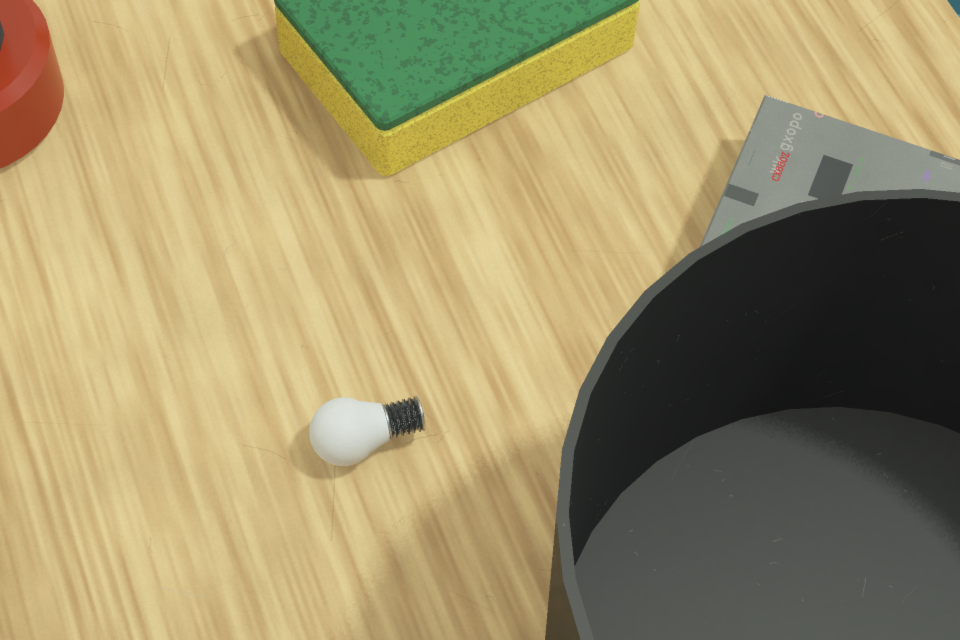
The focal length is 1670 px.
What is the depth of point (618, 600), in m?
0.508
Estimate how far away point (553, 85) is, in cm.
61.4
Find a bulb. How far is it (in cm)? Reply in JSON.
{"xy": [361, 427], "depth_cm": 52.0}
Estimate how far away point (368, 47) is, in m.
0.585
